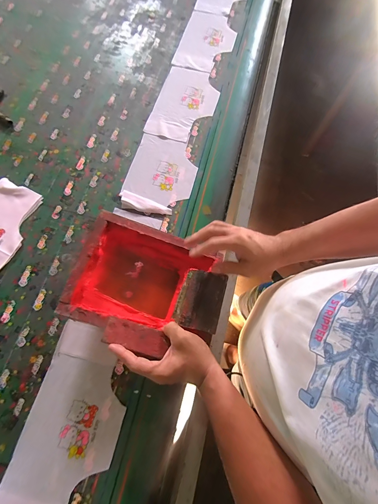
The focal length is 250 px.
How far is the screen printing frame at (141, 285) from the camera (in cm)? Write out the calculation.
Edge pixels: (74, 266), (218, 321)
True span ~ 29.5 cm
Apparent span = sqrt((218 - 74)**2 + (321 - 266)**2) = 154 px
Depth = focal length * true span / apparent span = 250 * 29.5 / 154 = 47.9 cm
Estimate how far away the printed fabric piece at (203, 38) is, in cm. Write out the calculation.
Edge pixels: (219, 14), (195, 70)
True span ~ 19.2 cm
Apparent span = sqrt((219 - 195)**2 + (70 - 14)**2) = 61 px
Depth = focal length * true span / apparent span = 250 * 19.2 / 61 = 78.7 cm
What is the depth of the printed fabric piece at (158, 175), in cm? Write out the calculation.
Edge pixels: (130, 164), (194, 182)
True span ~ 16.5 cm
Apparent span = sqrt((194 - 130)**2 + (182 - 164)**2) = 66 px
Depth = focal length * true span / apparent span = 250 * 16.5 / 66 = 62.5 cm
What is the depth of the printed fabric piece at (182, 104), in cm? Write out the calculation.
Edge pixels: (200, 71), (169, 139)
True span ~ 21.0 cm
Apparent span = sqrt((200 - 169)**2 + (139 - 71)**2) = 75 px
Depth = focal length * true span / apparent span = 250 * 21.0 / 75 = 70.0 cm
